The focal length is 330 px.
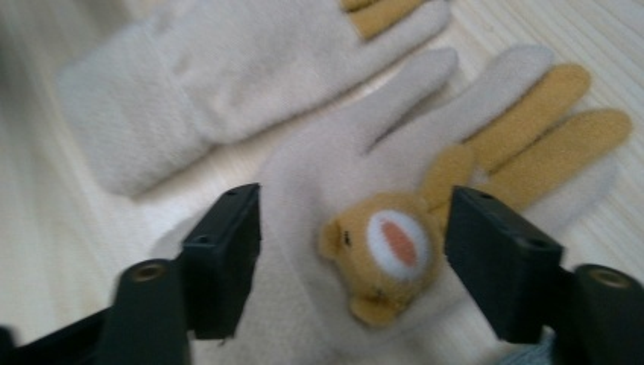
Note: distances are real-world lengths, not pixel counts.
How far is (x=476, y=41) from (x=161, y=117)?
0.510ft

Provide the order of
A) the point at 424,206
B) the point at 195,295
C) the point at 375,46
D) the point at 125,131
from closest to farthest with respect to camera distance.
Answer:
the point at 195,295 → the point at 424,206 → the point at 125,131 → the point at 375,46

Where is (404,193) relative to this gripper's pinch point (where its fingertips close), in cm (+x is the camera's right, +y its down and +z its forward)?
(2.4, -0.2, 1.7)

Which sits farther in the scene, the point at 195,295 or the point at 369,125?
the point at 369,125

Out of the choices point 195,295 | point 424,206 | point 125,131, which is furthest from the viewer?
point 125,131

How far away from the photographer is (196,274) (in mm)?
66

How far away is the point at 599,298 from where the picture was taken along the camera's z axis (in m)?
0.06

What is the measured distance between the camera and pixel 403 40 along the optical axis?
0.17 m

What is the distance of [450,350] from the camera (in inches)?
4.96

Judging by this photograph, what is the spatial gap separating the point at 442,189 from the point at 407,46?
8.1cm

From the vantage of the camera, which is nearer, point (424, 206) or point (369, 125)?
point (424, 206)

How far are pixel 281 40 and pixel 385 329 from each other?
0.431 ft

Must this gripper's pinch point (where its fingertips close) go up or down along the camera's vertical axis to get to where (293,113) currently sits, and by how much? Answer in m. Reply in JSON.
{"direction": "up", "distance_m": 0.039}

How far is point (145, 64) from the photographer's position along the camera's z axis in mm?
151

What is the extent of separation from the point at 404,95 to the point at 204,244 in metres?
0.12

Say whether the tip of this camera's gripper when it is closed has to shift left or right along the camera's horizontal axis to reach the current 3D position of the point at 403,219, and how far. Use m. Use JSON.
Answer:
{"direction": "right", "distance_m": 0.019}

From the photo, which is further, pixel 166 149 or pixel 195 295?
pixel 166 149

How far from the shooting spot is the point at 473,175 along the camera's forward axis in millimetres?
130

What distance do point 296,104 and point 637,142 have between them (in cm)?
15.0

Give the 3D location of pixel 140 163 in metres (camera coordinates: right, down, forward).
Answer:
(-0.079, -0.008, 0.143)

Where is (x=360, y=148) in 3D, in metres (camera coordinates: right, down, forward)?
(0.017, -0.015, 0.147)

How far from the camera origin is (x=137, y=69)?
0.15 metres

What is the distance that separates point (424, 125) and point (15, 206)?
0.20 meters

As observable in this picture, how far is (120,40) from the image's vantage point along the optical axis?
0.15 metres

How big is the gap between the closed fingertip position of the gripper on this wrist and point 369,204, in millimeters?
15

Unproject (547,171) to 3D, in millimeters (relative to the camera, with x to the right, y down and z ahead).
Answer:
(90, -4, 130)

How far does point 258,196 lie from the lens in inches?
3.70
